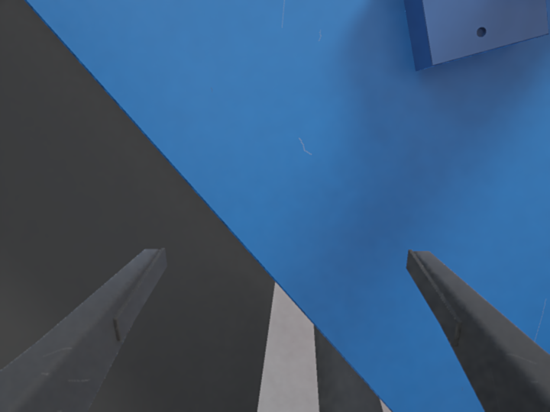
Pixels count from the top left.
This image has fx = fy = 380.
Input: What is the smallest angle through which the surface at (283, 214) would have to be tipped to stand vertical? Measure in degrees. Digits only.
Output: 90
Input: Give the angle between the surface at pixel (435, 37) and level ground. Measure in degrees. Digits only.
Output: 0
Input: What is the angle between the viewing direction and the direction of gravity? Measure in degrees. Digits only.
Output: 15
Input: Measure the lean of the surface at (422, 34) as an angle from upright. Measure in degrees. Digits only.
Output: 0
